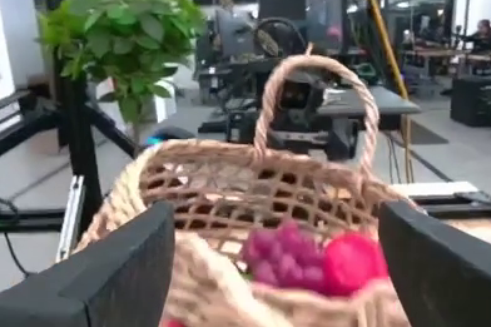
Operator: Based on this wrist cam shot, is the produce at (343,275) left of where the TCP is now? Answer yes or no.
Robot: No
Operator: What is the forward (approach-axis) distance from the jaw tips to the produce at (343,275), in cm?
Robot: 17.5
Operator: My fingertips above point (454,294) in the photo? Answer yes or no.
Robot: Yes
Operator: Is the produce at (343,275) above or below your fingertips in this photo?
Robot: Below
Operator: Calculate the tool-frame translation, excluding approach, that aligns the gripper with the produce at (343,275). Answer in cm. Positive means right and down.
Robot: (6.9, 15.6)
